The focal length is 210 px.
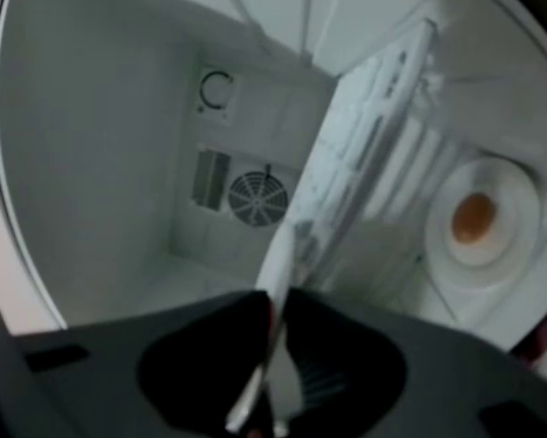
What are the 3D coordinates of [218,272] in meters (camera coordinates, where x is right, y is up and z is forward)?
(-0.096, -0.095, 0.357)

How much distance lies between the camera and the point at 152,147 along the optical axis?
21.1cm

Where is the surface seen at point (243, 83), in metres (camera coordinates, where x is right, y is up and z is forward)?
(-0.036, 0.160, 0.212)

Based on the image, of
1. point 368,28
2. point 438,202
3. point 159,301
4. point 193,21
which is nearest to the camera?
point 368,28

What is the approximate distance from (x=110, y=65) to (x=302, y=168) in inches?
8.86

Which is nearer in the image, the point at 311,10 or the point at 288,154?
the point at 311,10

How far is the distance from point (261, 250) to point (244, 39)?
274 mm

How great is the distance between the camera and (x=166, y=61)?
0.161 metres

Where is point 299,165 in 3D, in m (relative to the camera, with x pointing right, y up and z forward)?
(0.033, 0.067, 0.253)

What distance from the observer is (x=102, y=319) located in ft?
0.674

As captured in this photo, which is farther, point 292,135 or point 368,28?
point 292,135

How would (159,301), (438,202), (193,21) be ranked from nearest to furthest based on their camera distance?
(193,21)
(438,202)
(159,301)

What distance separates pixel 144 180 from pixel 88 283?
13.1 cm

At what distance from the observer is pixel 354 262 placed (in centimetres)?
32.3

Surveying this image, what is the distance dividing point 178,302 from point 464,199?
1.308 feet

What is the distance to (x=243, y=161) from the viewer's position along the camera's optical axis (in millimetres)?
258

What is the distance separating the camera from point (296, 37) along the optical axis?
4.44 inches

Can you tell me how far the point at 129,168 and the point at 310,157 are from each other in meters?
0.197

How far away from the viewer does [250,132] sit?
0.788 feet

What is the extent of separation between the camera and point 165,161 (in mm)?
249

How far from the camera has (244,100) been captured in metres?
0.222

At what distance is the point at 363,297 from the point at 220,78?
0.410 meters
